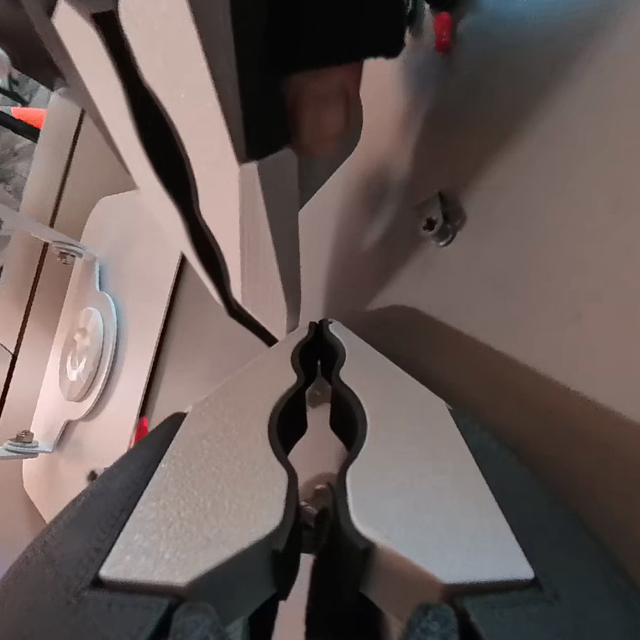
deeper of the spot at pixel (60,473) and the spot at pixel (441,215): The spot at pixel (60,473)
nearer item, the spot at pixel (477,159) vs the spot at pixel (521,517): The spot at pixel (521,517)
camera depth of the spot at pixel (4,353): 46.6 centimetres
measured distance the spot at pixel (111,349) to the spot at pixel (477,159): 22.1 centimetres
depth at the spot at pixel (111,349): 26.5 centimetres
the spot at pixel (359,241) camera range: 16.2 centimetres
3D distance between the spot at pixel (441,215) and the spot at pixel (4,353): 49.7 centimetres
